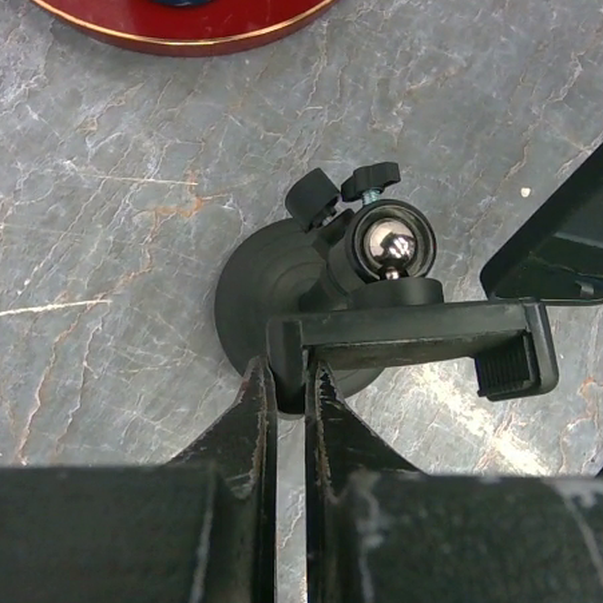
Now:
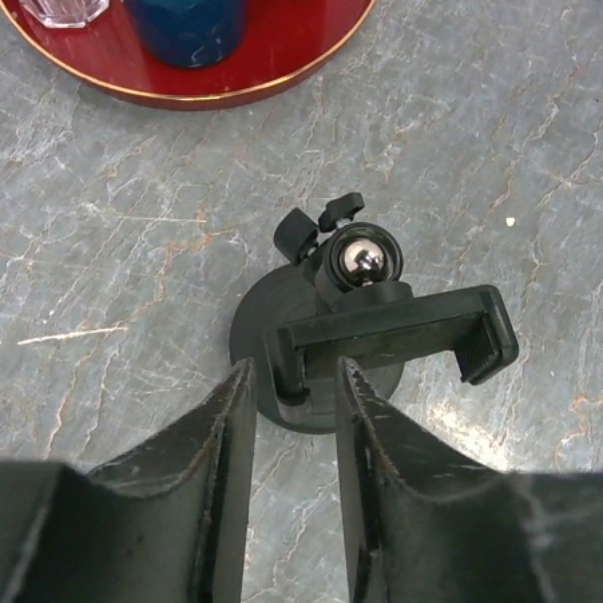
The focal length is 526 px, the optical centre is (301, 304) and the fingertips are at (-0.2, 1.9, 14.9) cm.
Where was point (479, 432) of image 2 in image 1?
[484, 416]
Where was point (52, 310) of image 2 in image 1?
[27, 280]
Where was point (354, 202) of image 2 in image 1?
[389, 174]
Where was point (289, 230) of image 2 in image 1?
[306, 193]
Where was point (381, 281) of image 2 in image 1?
[409, 275]
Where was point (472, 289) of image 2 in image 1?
[515, 299]
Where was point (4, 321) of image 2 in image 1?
out of view
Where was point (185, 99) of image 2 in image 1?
[173, 43]
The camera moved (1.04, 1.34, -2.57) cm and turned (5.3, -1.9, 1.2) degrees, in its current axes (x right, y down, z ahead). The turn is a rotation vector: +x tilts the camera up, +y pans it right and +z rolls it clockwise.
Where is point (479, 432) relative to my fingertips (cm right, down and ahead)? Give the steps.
Match in image 1: (484, 416)
Lens distortion: small
Without the rotation = (484, 416) rotated by (-5.3, 1.9, -1.2) degrees = (511, 466)
Shift in y = 466 - 432 = 34 px
Pixels from centre = 466 - 304 = 162 px
Depth = (focal length * move down - pixels from centre * move ahead) / shift = (526 * 1.34 - 162 * (-2.57)) / 34 = (704.84 - (-416.34)) / 34 = 1121.18 / 34 = 33.0 cm
Right of the camera = (x - centre x) * depth / focal length = (479 - 301) * 33.0 / 526 = 11.2 cm
Down from the camera = (y - centre y) * depth / focal length = (432 - 304) * 33.0 / 526 = 8.0 cm
From the fingertips = (right, down, depth) - fingertips = (11.2, 8.0, 33.0) - (-0.2, 1.9, 14.9) = (11.4, 6.1, 18.1) cm
Would the fingertips close on that exact spot? no
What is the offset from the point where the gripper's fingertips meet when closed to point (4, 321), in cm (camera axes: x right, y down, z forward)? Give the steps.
Match in image 1: out of view, so can't triangulate
Estimated depth ~ 33.5 cm
Right of the camera ~ -19.1 cm
Down from the camera ~ 1.1 cm
From the fingertips = (right, down, depth) - fingertips = (-19.1, 1.1, 33.5) - (-0.2, 1.9, 14.9) = (-18.9, -0.8, 18.6) cm
Would the fingertips close on that exact spot? no
